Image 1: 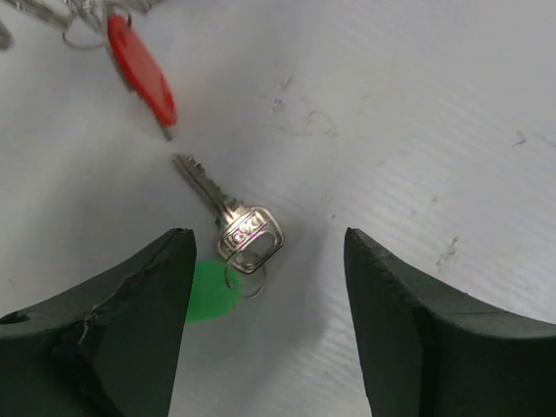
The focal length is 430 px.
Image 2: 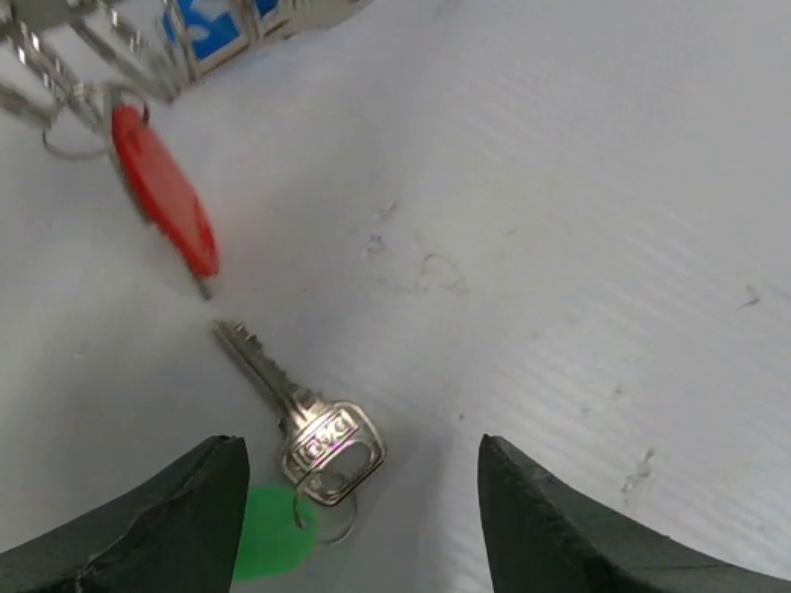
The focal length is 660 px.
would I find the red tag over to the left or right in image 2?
Left

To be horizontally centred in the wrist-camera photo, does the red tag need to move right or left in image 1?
Right

